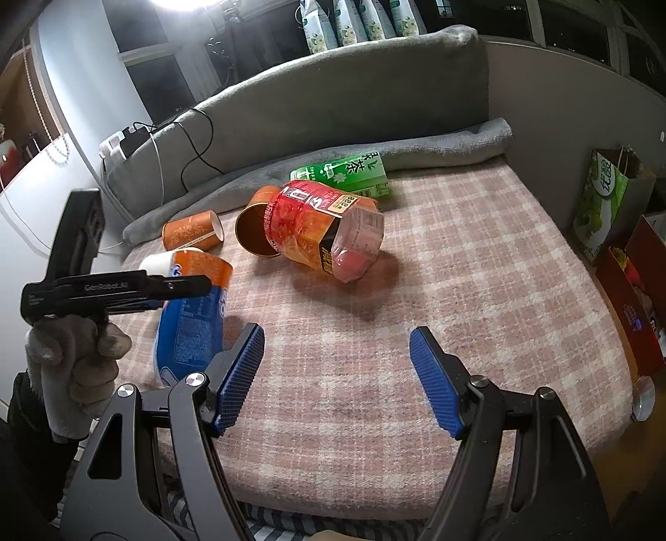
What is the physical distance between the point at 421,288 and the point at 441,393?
150mm

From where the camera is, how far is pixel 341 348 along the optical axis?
200 millimetres

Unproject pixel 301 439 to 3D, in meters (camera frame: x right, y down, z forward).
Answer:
(-0.024, 0.131, 0.156)

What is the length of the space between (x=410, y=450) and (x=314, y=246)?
0.561 feet

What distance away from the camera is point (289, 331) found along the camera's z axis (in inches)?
8.94

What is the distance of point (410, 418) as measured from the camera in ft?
0.483

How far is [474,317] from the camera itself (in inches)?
7.06

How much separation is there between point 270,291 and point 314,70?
0.312m

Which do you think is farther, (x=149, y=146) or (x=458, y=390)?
(x=149, y=146)

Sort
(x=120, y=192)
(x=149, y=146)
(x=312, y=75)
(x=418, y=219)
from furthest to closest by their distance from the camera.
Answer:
(x=120, y=192) → (x=149, y=146) → (x=312, y=75) → (x=418, y=219)

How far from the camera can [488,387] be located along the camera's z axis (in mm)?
64

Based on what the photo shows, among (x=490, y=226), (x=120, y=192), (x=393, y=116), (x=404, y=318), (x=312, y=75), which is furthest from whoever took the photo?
(x=120, y=192)

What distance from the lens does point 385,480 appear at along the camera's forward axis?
0.396 feet

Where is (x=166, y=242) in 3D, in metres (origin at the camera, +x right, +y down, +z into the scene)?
(-0.247, -0.030, 0.320)

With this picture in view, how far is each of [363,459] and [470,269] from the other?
182 mm

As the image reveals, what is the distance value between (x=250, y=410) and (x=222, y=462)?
5.9cm

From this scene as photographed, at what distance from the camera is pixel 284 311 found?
24.6 centimetres

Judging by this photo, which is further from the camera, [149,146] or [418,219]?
[149,146]

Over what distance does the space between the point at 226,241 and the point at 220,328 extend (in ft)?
0.631

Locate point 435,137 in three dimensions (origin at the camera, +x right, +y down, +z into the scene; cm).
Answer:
(14.4, -17.9, 31.3)

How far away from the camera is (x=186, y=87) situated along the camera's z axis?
0.810 m

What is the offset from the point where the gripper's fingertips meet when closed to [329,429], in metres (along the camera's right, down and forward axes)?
(-0.005, 0.084, 0.028)

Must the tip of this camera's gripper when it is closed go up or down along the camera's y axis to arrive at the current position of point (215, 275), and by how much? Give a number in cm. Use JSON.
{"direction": "up", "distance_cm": 2.6}

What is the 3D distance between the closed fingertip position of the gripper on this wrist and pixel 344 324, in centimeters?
8.8

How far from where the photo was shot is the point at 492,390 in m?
0.062

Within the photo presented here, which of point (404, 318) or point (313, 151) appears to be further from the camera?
point (313, 151)

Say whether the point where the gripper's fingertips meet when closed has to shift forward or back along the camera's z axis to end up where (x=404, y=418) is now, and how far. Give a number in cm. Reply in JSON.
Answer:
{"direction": "forward", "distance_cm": 1.9}
